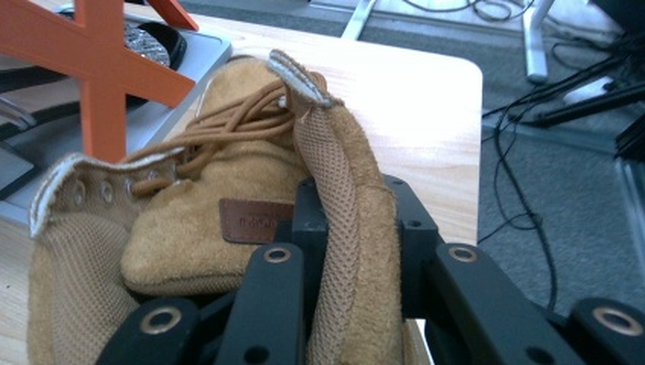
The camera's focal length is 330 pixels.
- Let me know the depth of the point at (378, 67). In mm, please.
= 353
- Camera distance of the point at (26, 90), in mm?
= 271
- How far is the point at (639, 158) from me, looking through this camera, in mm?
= 1071
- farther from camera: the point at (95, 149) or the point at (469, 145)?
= point at (469, 145)
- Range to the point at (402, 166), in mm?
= 280
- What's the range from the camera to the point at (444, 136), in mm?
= 299
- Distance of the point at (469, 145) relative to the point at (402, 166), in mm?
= 67
